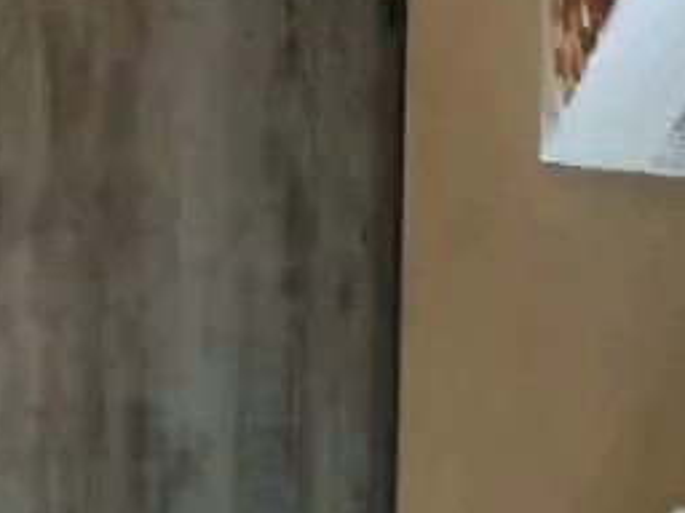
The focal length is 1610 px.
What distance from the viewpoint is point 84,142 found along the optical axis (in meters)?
0.46

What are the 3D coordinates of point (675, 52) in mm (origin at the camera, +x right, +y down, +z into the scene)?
(65, -40, 318)

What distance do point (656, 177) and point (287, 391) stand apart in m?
0.12

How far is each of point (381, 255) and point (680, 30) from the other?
0.510ft

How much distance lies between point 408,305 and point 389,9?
0.13 metres

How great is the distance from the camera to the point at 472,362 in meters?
0.36

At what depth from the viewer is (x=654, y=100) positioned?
33.9 cm

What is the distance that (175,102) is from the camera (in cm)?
46.1

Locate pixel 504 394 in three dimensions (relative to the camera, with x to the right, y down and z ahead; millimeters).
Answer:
(36, 31, 362)

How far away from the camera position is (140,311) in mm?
441

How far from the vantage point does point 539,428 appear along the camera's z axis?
1.178 feet

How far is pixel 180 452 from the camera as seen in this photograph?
0.43 metres

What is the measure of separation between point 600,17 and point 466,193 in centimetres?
7.1

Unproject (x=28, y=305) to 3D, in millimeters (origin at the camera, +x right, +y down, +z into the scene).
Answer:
(-83, 14, 439)

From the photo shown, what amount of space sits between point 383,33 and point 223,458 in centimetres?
13.3

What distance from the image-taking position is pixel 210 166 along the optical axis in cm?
45.6

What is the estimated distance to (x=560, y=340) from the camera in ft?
1.20

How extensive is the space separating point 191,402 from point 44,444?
0.04 metres
